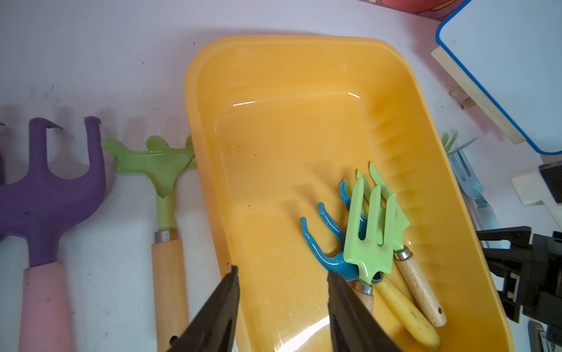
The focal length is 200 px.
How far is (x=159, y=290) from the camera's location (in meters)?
0.15

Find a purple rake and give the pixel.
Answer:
(46, 198)

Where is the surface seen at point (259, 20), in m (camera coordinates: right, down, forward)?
(-0.029, -0.187, 0.257)

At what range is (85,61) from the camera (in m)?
0.18

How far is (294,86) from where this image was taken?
0.23 m

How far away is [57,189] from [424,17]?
61.8cm

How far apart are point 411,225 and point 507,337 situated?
11.7 cm

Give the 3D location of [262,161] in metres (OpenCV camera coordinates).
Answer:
(-0.021, -0.012, 0.215)

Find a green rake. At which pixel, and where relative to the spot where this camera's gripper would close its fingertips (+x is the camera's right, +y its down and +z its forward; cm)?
(158,162), offset (-11.0, -6.0, 8.0)

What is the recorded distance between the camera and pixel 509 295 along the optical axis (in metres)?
0.21

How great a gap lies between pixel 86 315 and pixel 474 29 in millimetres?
549

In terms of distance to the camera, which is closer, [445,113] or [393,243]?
[393,243]

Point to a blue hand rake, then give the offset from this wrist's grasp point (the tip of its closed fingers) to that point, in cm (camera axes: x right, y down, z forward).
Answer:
(320,256), offset (4.1, 3.2, 11.3)

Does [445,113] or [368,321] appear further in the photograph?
[445,113]

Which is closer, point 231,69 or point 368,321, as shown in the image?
point 368,321

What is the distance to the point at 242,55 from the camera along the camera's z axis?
17.0 cm

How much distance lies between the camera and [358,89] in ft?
0.86

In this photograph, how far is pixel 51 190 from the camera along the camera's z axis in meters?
0.14

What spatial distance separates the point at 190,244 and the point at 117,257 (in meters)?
0.06

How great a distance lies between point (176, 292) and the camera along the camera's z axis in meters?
0.15
